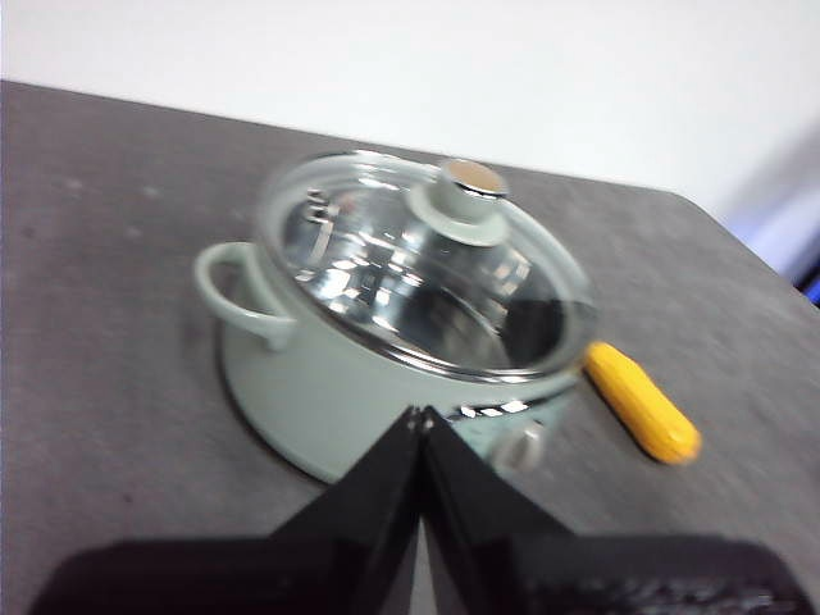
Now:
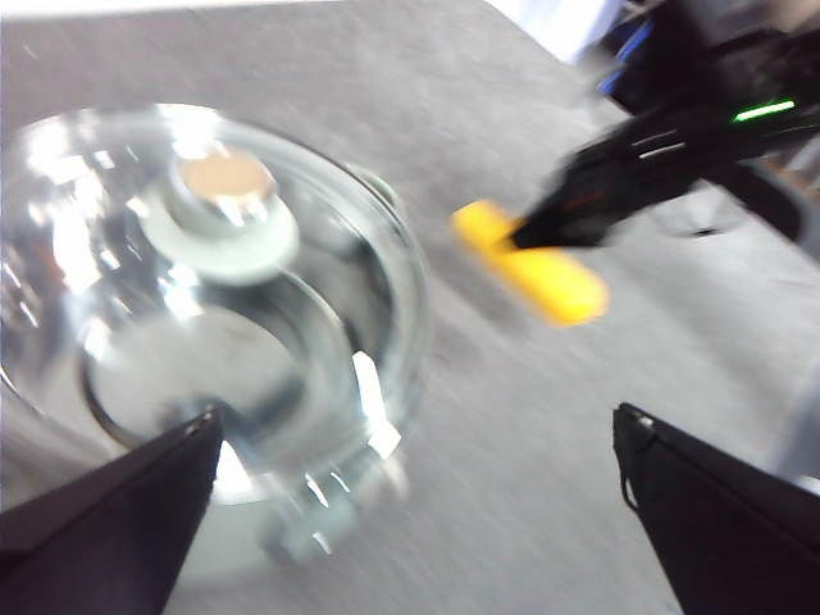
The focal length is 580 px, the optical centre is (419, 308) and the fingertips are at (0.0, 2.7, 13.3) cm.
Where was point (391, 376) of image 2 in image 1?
[547, 367]
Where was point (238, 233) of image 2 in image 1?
[469, 213]
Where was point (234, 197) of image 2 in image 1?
[476, 187]
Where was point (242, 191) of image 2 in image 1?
[482, 187]
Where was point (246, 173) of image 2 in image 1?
[487, 181]
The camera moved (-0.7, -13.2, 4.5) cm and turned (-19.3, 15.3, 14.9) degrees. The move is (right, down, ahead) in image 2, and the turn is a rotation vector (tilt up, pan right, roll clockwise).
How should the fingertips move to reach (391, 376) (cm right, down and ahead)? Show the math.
In image 1: (547, 367)
Lens distortion: small
Corrected for the turn = (547, 367) rotated by (19.3, -15.3, -14.9) degrees = (377, 156)
Shift in y = 156 - 376 = -220 px
Pixels from centre = 156 - 308 = -152 px
Depth = (focal length * move down - pixels from centre * move ahead) / shift = (580 * (-13.2) - (-152) * 4.5) / (-220) = (-7656 - (-684)) / (-220) = -6972 / (-220) = 31.7 cm
Right of the camera = (x - centre x) * depth / focal length = (391 - 419) * 31.7 / 580 = -1.5 cm
Down from the camera = (y - centre y) * depth / focal length = (376 - 308) * 31.7 / 580 = 3.7 cm
Offset = (right, down, depth) - fingertips = (-1.5, 3.7, 31.7) - (0.0, 2.7, 13.3) = (-1.5, 1.0, 18.4) cm
Between the fingers? no
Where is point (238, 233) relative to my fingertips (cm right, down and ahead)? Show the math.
In image 1: (469, 213)
Lens distortion: small
Corrected for the turn = (469, 213) rotated by (19.3, -15.3, -14.9) degrees = (251, -1)
Shift in y = -1 - 233 = -234 px
Pixels from centre = -1 - 308 = -309 px
Depth = (focal length * move down - pixels from centre * move ahead) / shift = (580 * (-13.2) - (-309) * 4.5) / (-234) = (-7656 - (-1390.5)) / (-234) = -6265.5 / (-234) = 26.8 cm
Right of the camera = (x - centre x) * depth / focal length = (238 - 419) * 26.8 / 580 = -8.4 cm
Down from the camera = (y - centre y) * depth / focal length = (233 - 308) * 26.8 / 580 = -3.5 cm
Offset = (right, down, depth) - fingertips = (-8.4, -3.5, 26.8) - (0.0, 2.7, 13.3) = (-8.4, -6.2, 13.5) cm
Between the fingers? no
